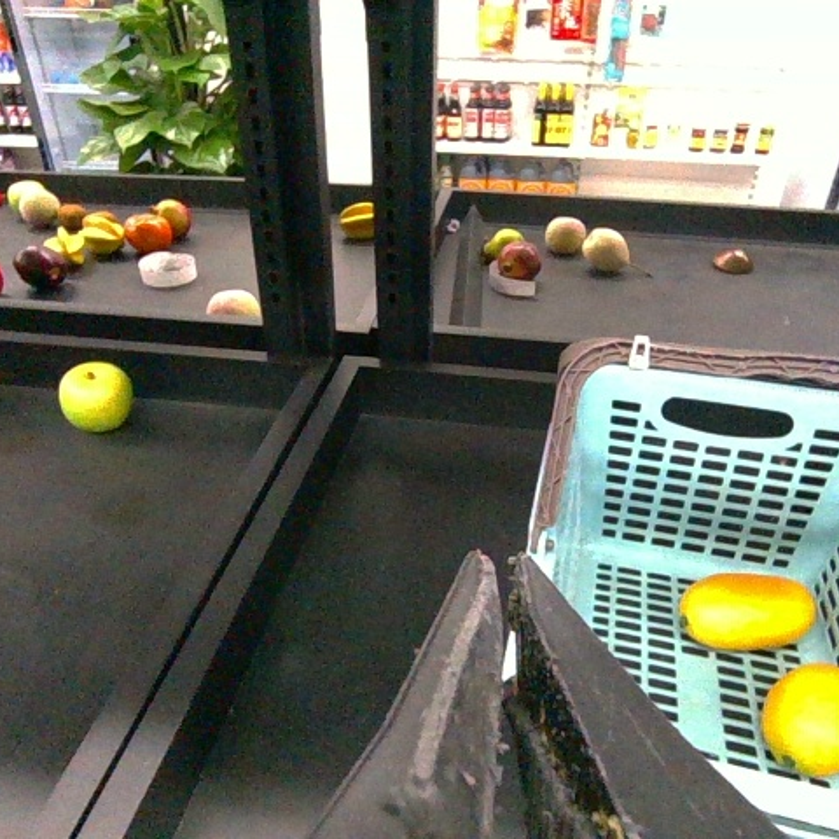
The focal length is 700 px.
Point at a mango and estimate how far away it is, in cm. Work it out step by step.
Location: (745, 609)
Opposite edges: (680, 611), (817, 611)
Size in pixels = 817 - 680 = 137 px
Real size ≈ 10.6 cm
Depth = focal length · real size / size in pixels = 700 · 10.6 / 137 = 54.2 cm
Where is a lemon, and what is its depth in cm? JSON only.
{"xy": [820, 715], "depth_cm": 46.8}
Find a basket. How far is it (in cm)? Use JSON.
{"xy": [607, 506], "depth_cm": 65.7}
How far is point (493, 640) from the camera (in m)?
0.08
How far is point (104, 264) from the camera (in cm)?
134.9
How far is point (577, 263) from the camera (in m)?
1.38
